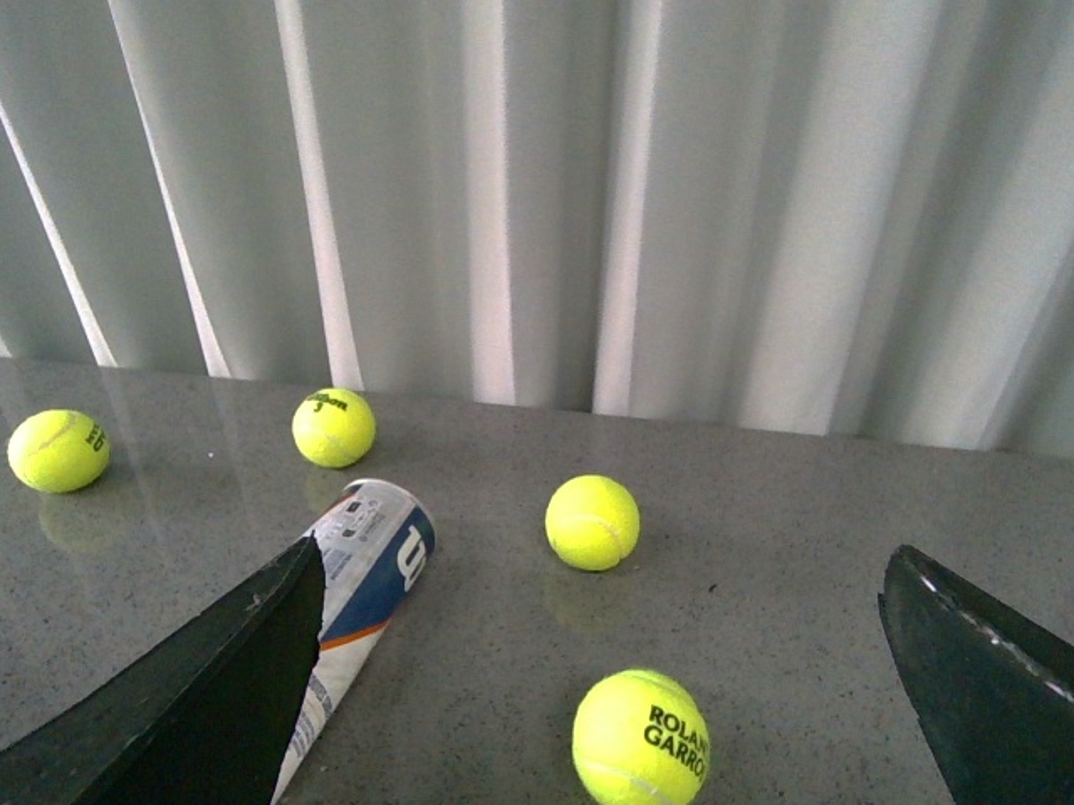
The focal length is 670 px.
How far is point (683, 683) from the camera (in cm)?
40.5
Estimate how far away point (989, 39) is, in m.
0.497
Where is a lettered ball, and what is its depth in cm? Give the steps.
Position in the image: (641, 738)
Opposite edges: (573, 737), (710, 737)
Span in the image = 710 - 573 = 137 px
Physical span: about 6.6 cm
Depth = focal length * physical span / span in the image = 670 * 6.6 / 137 = 32.3 cm
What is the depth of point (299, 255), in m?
0.664
